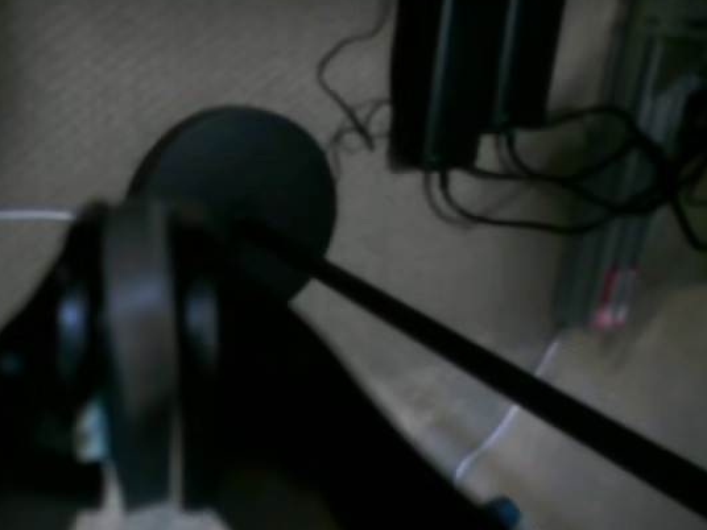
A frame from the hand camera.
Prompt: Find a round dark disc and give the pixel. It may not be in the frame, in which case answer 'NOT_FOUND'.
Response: (239, 166)

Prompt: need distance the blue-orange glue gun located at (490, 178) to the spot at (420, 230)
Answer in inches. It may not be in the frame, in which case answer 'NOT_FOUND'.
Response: NOT_FOUND

